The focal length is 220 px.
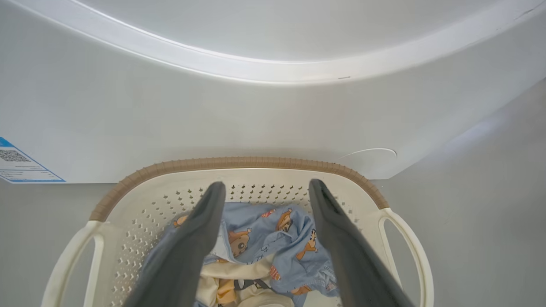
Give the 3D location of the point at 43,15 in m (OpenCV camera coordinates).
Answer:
(-0.120, -0.073, 0.103)

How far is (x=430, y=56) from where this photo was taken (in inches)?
6.36

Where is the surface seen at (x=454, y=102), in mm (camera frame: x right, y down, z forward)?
(188, -52, 216)

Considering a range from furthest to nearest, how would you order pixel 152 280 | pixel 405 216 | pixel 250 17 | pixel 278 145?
pixel 405 216, pixel 278 145, pixel 250 17, pixel 152 280

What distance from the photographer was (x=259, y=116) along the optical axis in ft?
0.645

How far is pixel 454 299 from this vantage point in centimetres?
32.9

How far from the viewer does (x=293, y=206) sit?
0.925 ft

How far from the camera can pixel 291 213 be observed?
0.895ft

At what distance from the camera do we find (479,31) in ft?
0.486

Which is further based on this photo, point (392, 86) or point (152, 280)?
point (392, 86)

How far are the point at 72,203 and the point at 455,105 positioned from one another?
493mm

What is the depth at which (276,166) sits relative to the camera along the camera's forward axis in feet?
0.752

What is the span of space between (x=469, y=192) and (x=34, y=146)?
705 mm

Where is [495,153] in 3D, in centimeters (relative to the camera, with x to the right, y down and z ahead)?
(58.6, 0.0, 54.4)

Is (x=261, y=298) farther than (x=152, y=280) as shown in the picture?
Yes

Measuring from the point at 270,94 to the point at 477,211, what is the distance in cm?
52.4

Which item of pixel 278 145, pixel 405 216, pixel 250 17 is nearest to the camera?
pixel 250 17

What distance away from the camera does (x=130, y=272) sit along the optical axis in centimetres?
20.8

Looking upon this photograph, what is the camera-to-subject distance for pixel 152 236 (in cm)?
24.1

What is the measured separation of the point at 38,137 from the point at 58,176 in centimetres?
9.3

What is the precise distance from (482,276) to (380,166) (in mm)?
272

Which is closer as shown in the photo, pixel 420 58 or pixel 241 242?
pixel 420 58

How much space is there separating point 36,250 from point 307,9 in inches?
16.26
